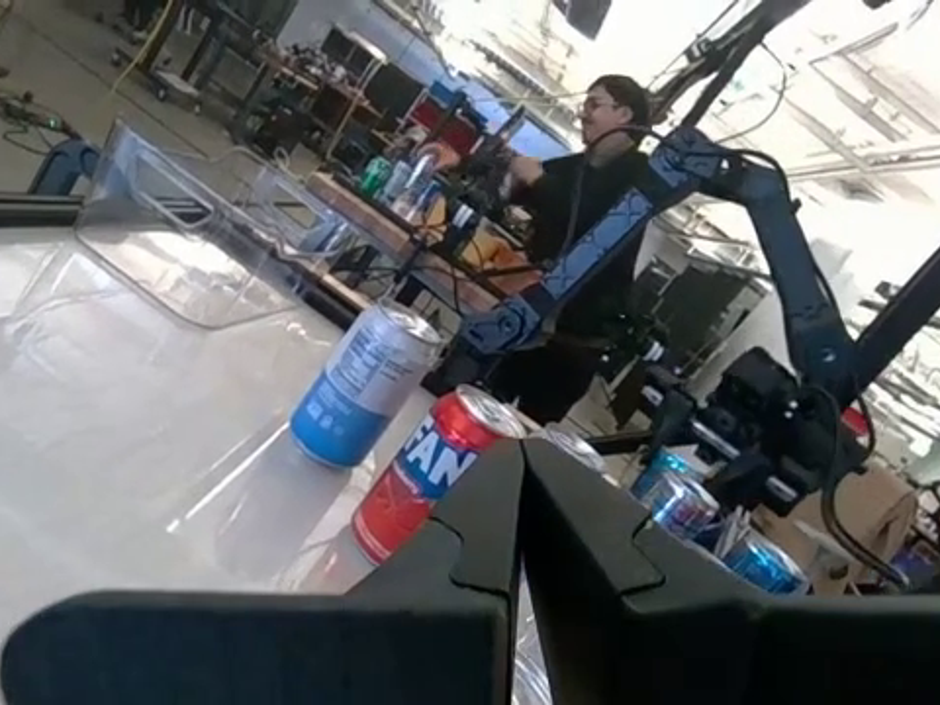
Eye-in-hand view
Operator: Would the gripper have to move left or right to meet the blue-silver can at 382,355?
Robot: Left
Operator: Which way should I jog the tool to line it up with the red soda can at 467,422, left or right?
Robot: Left
Operator: How much further along its pointing direction must the tool tip go to reach the level of the red soda can at 467,422?
Robot: 248 millimeters
